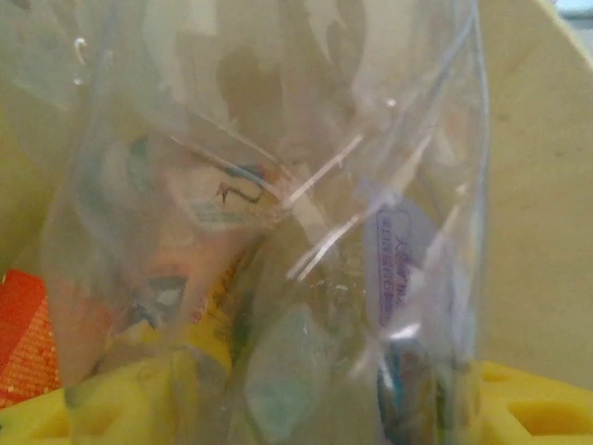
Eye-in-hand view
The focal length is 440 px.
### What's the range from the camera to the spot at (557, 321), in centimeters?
It's 13.4cm away.

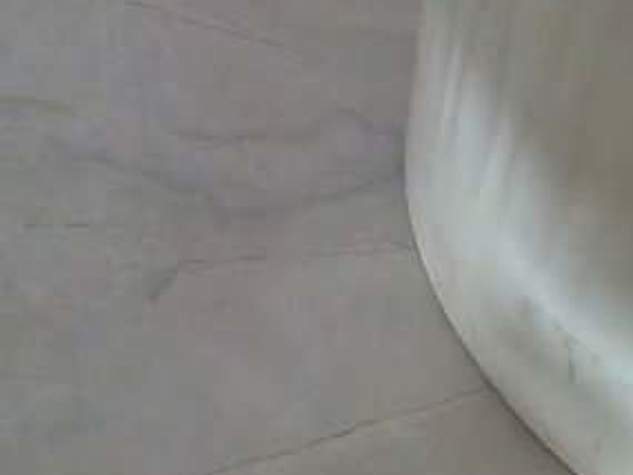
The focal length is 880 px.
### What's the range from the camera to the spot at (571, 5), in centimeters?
It's 11.8cm away.

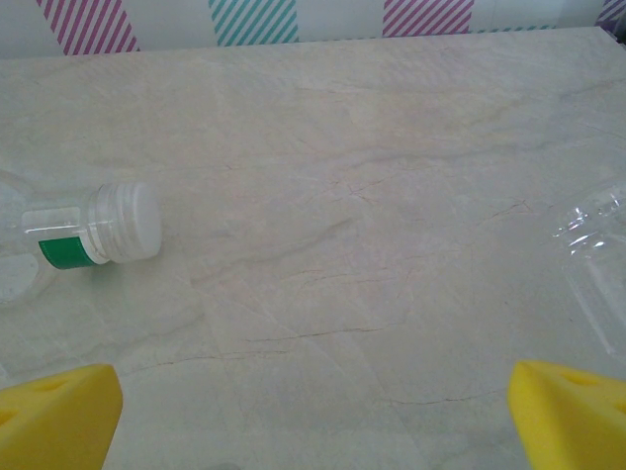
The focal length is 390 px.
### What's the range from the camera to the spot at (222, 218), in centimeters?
It's 23.4cm away.

